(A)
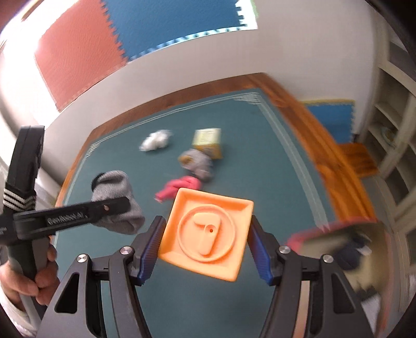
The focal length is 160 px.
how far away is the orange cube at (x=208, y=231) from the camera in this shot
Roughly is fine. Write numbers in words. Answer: ten centimetres
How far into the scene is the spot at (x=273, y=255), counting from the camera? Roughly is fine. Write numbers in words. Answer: seven centimetres
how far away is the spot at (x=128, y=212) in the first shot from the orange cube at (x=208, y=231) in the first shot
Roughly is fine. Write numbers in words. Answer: twelve centimetres
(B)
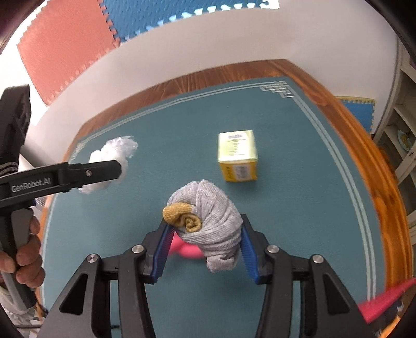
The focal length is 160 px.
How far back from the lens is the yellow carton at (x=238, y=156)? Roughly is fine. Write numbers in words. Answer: eighteen centimetres
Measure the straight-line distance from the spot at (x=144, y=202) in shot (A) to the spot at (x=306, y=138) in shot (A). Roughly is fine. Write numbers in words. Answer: forty centimetres
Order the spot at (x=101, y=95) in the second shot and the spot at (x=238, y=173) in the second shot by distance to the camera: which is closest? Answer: the spot at (x=238, y=173) in the second shot
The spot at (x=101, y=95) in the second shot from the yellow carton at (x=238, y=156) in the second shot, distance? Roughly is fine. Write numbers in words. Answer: sixty-nine centimetres
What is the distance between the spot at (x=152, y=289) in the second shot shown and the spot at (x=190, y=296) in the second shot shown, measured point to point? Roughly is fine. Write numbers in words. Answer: six centimetres
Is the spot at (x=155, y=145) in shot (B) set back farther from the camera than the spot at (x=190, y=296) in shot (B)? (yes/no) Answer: yes
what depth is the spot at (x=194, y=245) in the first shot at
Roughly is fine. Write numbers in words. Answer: nine centimetres
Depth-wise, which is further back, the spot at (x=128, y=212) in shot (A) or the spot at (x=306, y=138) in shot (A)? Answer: the spot at (x=306, y=138) in shot (A)
